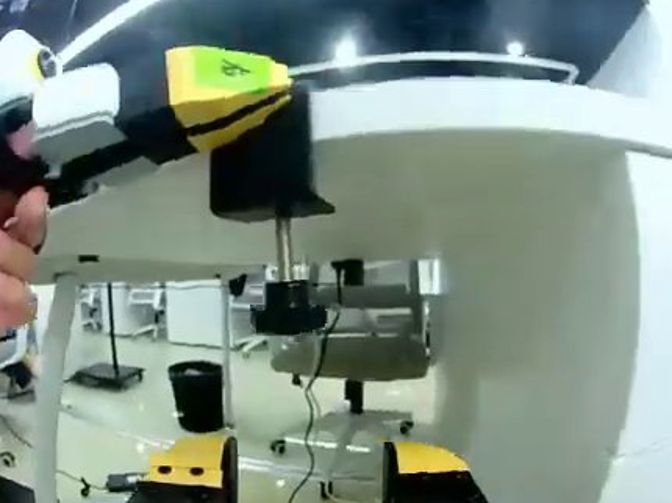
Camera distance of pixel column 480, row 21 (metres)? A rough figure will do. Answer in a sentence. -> Pixel column 480, row 21 sits 2.17 metres from the camera.
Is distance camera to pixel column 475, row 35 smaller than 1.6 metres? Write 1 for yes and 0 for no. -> 0
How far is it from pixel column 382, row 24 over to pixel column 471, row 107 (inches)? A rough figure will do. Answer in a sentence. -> Taking depth into account, pixel column 382, row 24 and pixel column 471, row 107 are 119 inches apart.
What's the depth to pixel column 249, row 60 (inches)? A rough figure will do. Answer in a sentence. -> From the viewpoint of this photo, pixel column 249, row 60 is 4 inches away.
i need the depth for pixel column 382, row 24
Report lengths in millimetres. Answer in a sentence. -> The z-distance from the camera to pixel column 382, row 24 is 2397 millimetres.
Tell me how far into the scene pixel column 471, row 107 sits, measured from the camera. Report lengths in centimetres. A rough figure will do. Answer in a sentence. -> Pixel column 471, row 107 appears at a camera distance of 12 centimetres.
